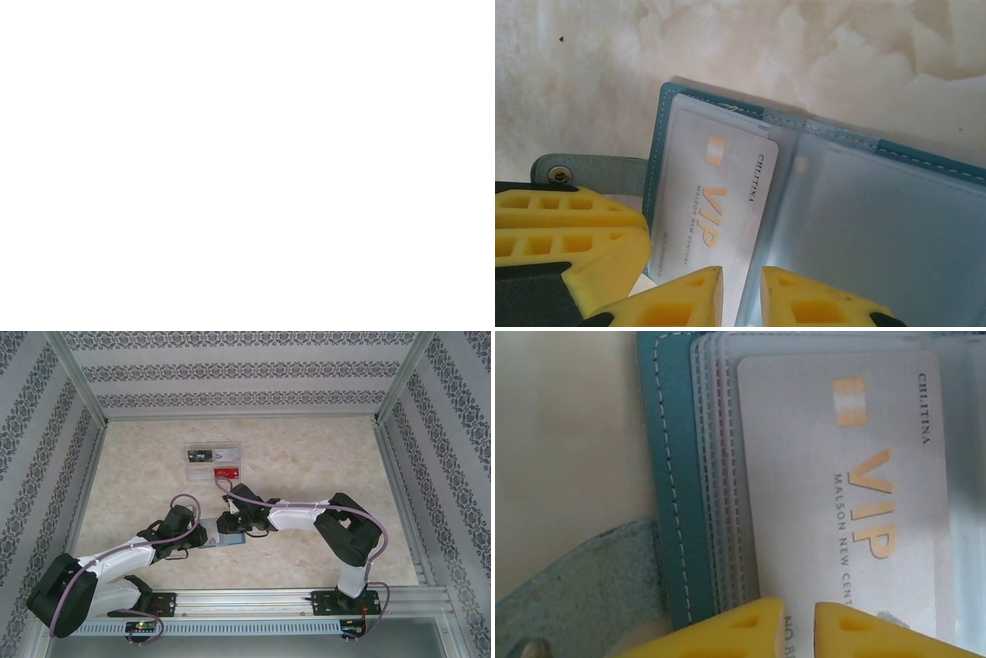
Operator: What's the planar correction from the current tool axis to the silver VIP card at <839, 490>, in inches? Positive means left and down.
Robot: -0.4, -0.7
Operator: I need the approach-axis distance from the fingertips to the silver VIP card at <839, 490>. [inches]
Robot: 0.9
